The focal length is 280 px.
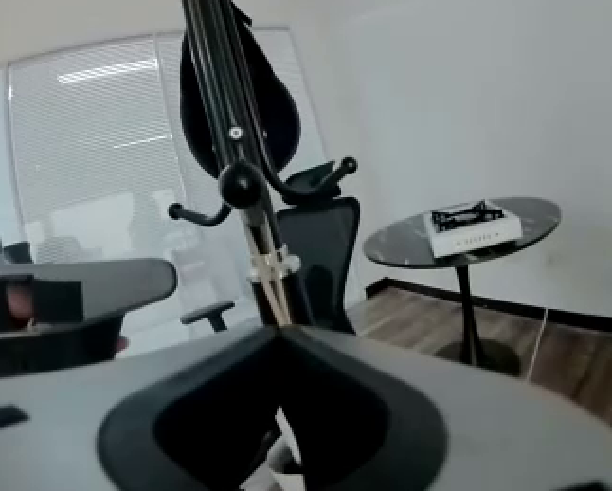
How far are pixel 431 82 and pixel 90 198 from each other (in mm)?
2205

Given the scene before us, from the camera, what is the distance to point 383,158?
6.595ft

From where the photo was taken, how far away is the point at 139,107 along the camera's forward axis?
1.512 m

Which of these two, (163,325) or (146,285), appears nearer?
(146,285)

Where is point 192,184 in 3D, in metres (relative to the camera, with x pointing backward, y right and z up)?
(-1.733, -0.739, 0.379)

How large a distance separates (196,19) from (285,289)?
273 mm

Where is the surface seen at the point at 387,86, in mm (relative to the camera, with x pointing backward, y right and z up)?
(-1725, 581, 1058)

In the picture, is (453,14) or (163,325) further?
(163,325)

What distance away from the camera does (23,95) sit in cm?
116.3

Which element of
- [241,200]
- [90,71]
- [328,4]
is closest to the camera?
[241,200]

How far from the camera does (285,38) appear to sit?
76.08 inches

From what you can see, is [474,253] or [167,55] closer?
[474,253]

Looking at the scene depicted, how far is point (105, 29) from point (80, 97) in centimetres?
54.1

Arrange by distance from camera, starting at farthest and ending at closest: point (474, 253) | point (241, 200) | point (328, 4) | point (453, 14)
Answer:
1. point (328, 4)
2. point (453, 14)
3. point (474, 253)
4. point (241, 200)

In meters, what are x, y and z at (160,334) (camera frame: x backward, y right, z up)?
(-1.754, -0.937, -0.618)

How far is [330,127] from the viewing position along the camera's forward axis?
2.160 meters

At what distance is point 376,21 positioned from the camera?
155.7 centimetres

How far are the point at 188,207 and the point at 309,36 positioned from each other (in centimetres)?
174.4

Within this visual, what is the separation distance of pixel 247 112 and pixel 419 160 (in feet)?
5.818

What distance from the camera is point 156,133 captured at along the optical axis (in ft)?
5.209

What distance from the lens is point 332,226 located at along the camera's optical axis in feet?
3.806

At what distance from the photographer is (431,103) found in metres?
1.513

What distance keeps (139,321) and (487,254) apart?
1884 millimetres
